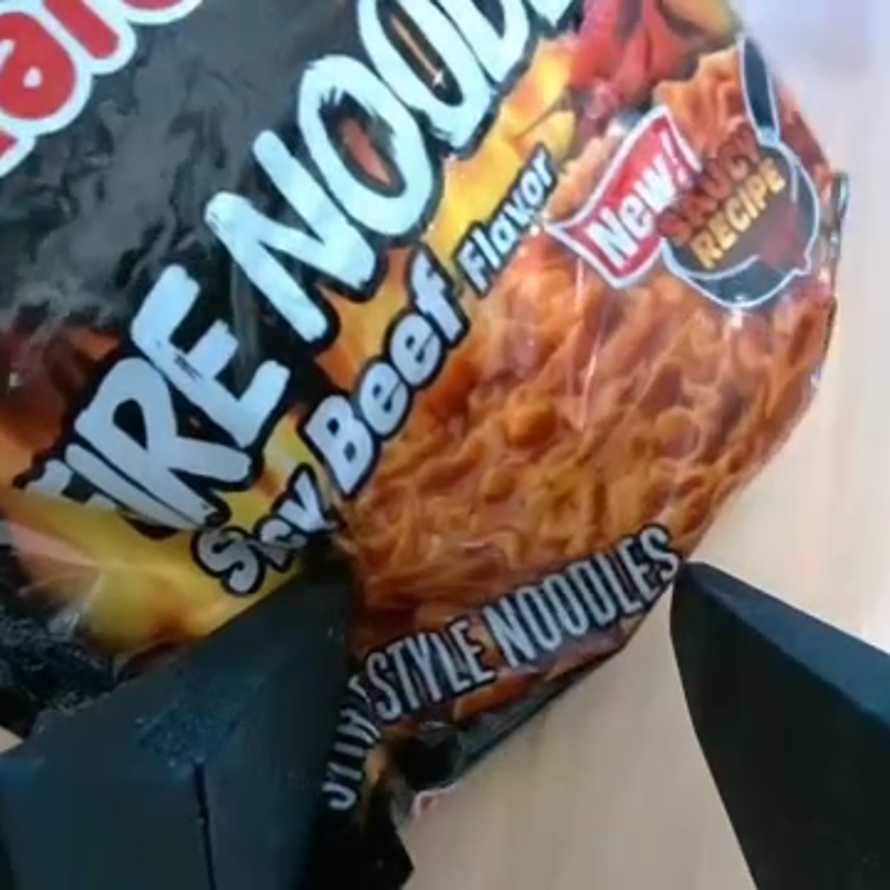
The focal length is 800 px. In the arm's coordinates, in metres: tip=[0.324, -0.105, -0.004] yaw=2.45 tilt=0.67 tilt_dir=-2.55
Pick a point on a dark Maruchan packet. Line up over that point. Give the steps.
Dark Maruchan packet: pixel (374, 322)
Going straight down, the gripper lands at: (506, 592)
Error right in the image ≈ -0.022 m
Error up in the image ≈ 0.026 m
Image right, in the arm's axes = (cos(yaw), sin(yaw)) = (cos(2.45), sin(2.45)) = (-0.770, 0.638)
Image up, in the arm's axes = (-sin(yaw), cos(yaw)) = (-0.638, -0.770)
Move = error right × image right + error up × image up = -0.022 × (-0.770, 0.638) + 0.026 × (-0.638, -0.770) = (0.000, -0.034) m
Target = tip + move = (0.324, -0.105) + (0.000, -0.034) = (0.324, -0.139) m
Distance to move = √(0.000² + (-0.034)²) = 0.034 m
Already lined up (within 0.02 m)? 0.034 ≥ 0.02, so no
